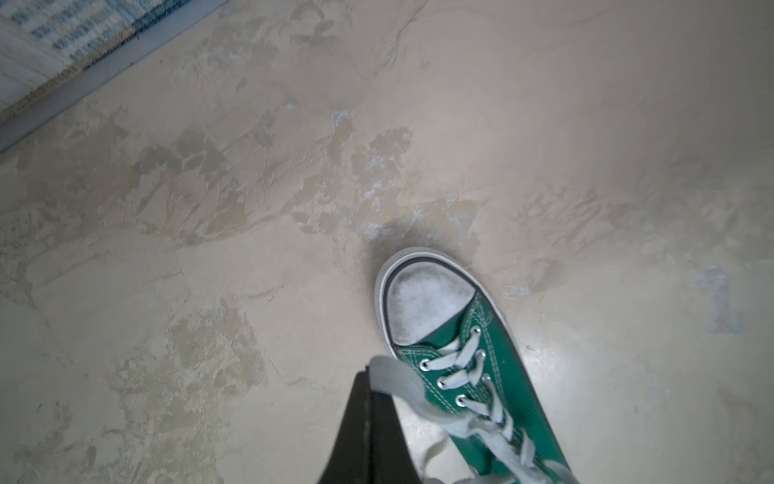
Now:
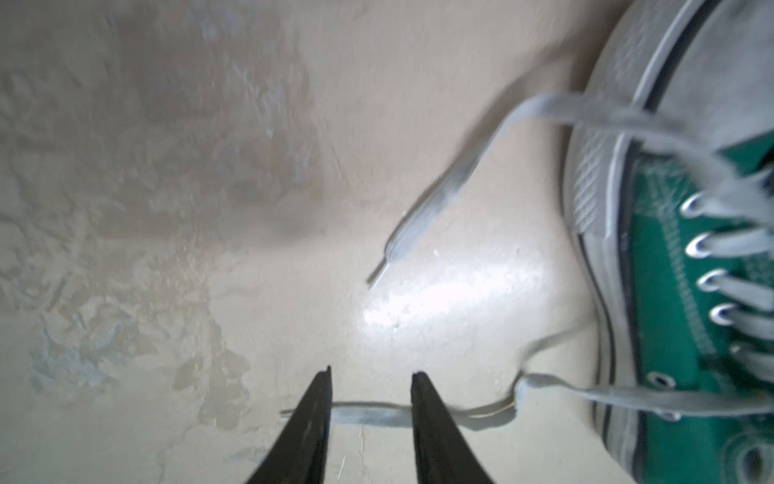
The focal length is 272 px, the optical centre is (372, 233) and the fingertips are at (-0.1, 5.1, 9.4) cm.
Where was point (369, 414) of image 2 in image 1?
out of view
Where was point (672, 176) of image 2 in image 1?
[407, 354]
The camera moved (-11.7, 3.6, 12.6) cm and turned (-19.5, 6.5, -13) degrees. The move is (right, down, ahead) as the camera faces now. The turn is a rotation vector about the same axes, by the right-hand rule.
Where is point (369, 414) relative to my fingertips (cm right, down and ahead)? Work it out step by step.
In image 1: out of view, so can't triangulate
Depth by eye ≈ 17.3 cm
Right of the camera ≈ -0.2 cm
Down from the camera ≈ 10.8 cm
From the fingertips = (right, down, depth) − fingertips = (-0.2, 10.8, 17.3) − (-0.1, 5.1, 9.4) = (-0.1, 5.7, 7.9) cm
Between the fingers? no
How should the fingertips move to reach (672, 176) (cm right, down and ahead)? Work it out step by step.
In image 1: (407, 354)
Lens distortion: small
Without the rotation = (407, 354) rotated by (19.5, -6.5, 13) degrees = (359, 256)
Shift in x = 359 − 672 = -313 px
Pixels from centre = 359 − 372 = -13 px
Depth = (focal length × move right − pixels from centre × move ahead) / shift = (272 × (-11.7) − (-13) × 12.6) / (-313) = (-3182.4 − (-163.8)) / (-313) = -3018.6 / (-313) = 9.6 cm
Right of the camera = (x − centre x) × depth / focal length = (672 − 372) × 9.6 / 272 = 10.6 cm
Down from the camera = (y − centre y) × depth / focal length = (176 − 233) × 9.6 / 272 = -2.0 cm
From the fingertips = (right, down, depth) − fingertips = (10.6, -2.0, 9.6) − (-0.1, 5.1, 9.4) = (10.7, -7.1, 0.2) cm
Between the fingers? no
